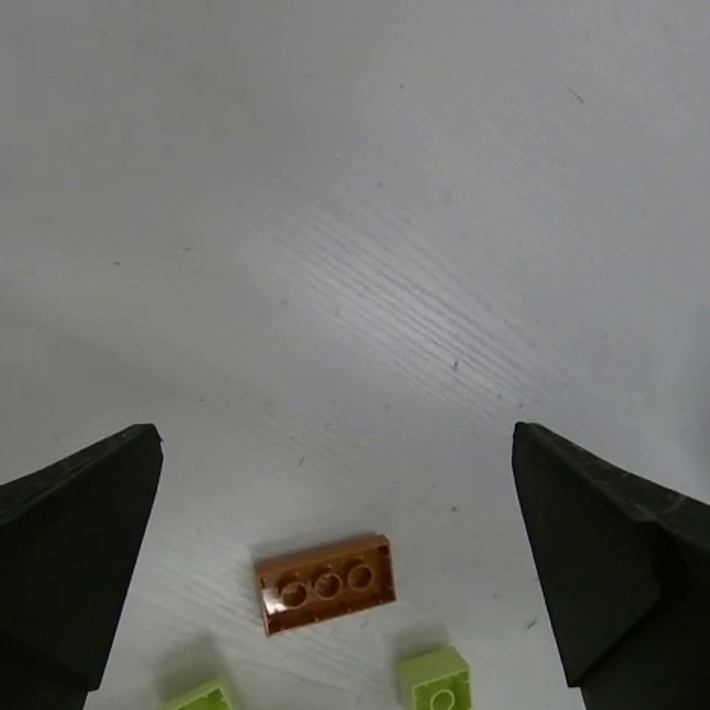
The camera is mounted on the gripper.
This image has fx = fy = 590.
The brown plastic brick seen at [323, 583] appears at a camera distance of 0.28 m.
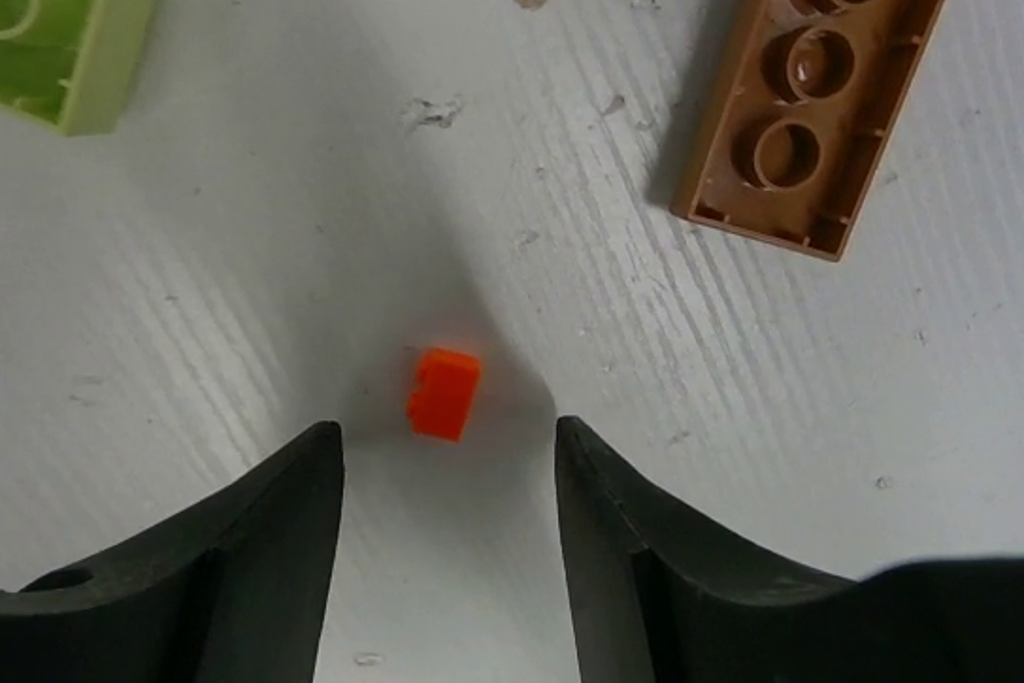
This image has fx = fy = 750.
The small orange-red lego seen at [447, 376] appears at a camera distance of 0.15 m.
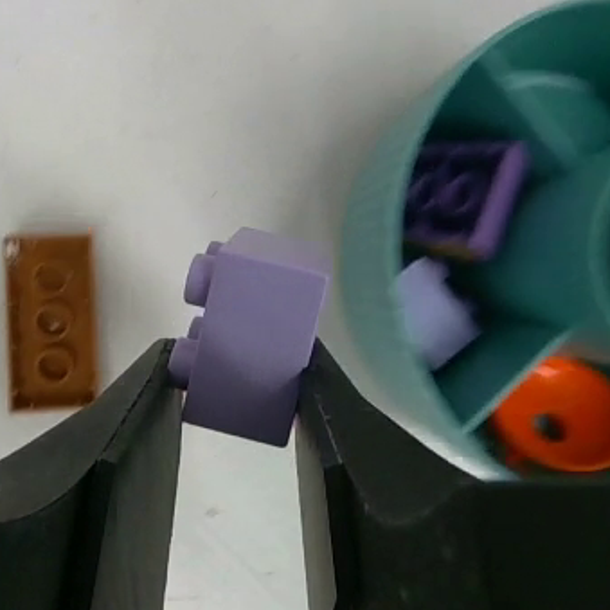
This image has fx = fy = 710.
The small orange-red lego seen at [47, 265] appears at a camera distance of 0.26 m.
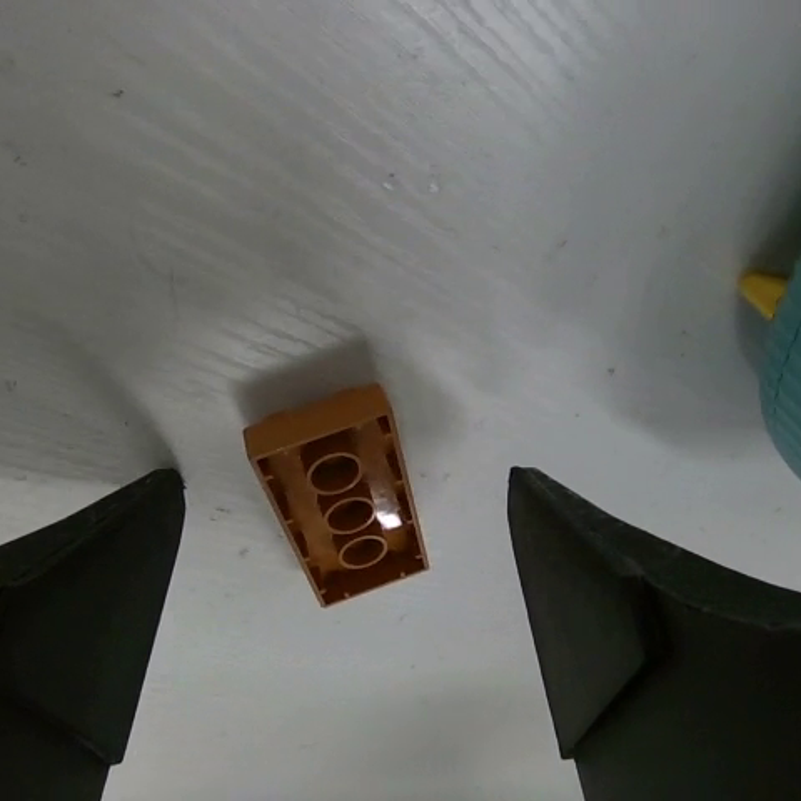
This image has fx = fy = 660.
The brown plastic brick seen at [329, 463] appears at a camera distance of 0.15 m.
